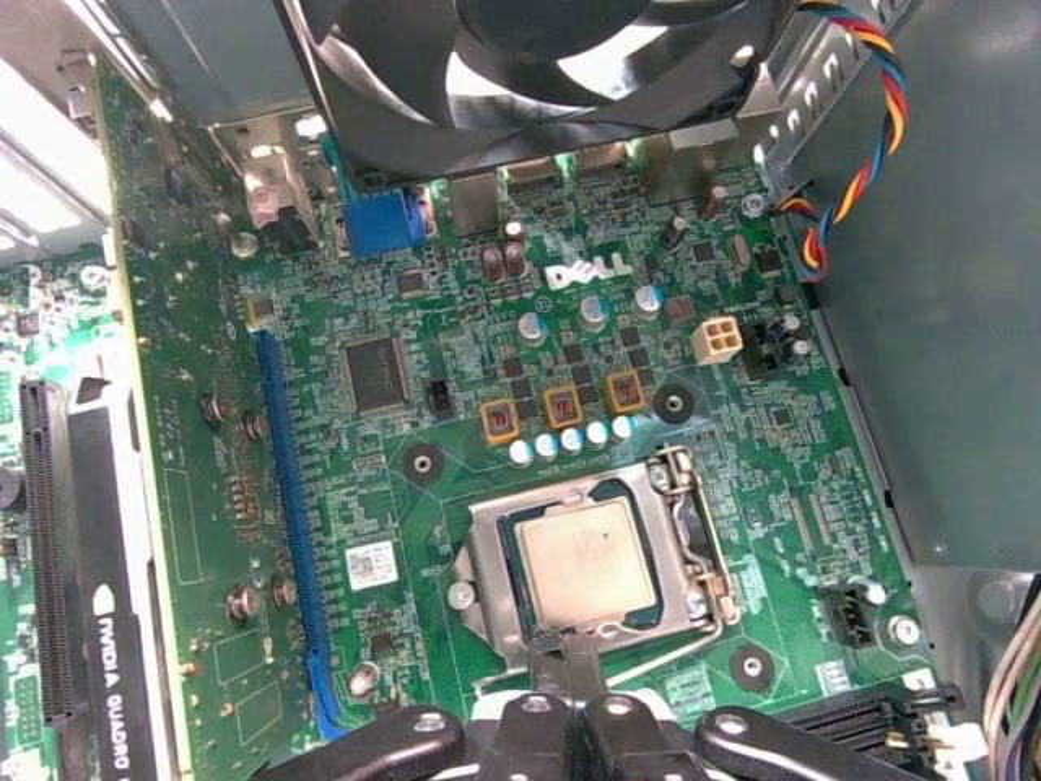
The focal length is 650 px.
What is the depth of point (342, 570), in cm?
17.6
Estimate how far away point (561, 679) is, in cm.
12.5
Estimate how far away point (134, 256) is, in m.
0.121
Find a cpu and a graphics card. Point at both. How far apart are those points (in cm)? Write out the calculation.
Cpu: at (584, 562), depth ≈ 17.2 cm
Graphics card: at (98, 637), depth ≈ 10.6 cm
Difference in the image plane ≈ 8.7 cm
Depth difference = 17.2 - 10.6 = 6.6 cm
Straight-line distance = √(difference in the image plane² + depth difference²) = √(8.7² + 6.6²) = 10.9 cm
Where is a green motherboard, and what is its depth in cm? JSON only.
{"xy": [537, 349], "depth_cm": 19.2}
